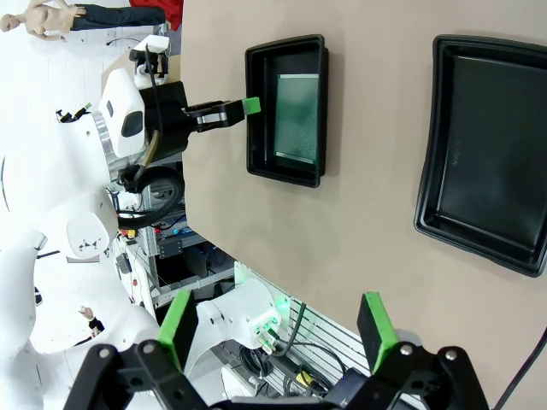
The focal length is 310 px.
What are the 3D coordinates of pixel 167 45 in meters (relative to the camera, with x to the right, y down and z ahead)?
(-0.121, -0.191, 0.300)

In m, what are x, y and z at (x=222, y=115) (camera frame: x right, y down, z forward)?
(-0.060, -0.112, 0.341)

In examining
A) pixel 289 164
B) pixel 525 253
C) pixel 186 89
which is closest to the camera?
pixel 525 253

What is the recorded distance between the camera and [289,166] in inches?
17.33

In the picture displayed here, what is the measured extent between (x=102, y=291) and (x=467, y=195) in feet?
9.90

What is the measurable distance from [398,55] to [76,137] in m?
0.34

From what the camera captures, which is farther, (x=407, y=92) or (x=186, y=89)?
(x=186, y=89)

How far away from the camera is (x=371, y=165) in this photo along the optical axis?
33.7cm

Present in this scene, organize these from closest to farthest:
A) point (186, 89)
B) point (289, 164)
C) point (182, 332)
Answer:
point (182, 332)
point (289, 164)
point (186, 89)

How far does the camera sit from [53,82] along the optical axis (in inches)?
85.10

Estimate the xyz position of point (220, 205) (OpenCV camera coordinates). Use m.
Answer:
(-0.108, -0.014, 0.616)

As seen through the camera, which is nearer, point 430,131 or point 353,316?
point 430,131

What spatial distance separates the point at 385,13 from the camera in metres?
0.27

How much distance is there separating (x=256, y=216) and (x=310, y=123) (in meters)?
0.20

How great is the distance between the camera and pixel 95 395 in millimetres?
70

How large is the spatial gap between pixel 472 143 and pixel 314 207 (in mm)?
229

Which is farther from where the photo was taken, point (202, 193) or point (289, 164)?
point (202, 193)

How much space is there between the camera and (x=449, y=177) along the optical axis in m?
0.27

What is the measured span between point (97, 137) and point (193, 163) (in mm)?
405

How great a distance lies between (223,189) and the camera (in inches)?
23.46

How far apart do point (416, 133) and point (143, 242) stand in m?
1.74

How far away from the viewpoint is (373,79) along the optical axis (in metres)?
0.31

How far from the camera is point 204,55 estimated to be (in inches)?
21.87
